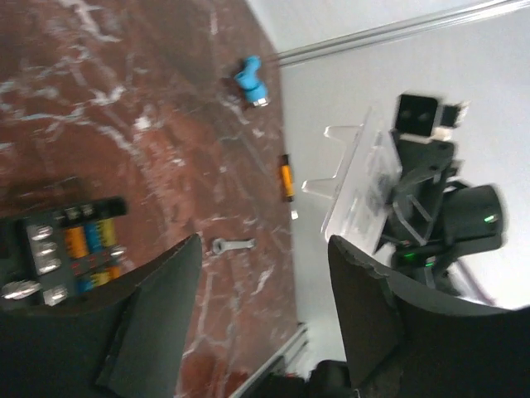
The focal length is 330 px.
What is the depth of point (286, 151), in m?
0.839
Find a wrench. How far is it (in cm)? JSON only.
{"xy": [219, 246], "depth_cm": 43.4}
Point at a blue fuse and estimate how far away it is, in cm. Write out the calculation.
Position in the image: (91, 230)
Edge pixels: (88, 223), (96, 251)
Span in pixels = sqrt((96 - 88)^2 + (251 - 223)^2) = 29 px
True span ≈ 2.0 cm
Distance = focal length * true span / span in pixels = 330 * 2.0 / 29 = 22.8 cm
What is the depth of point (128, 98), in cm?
30.8
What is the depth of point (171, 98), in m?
0.374
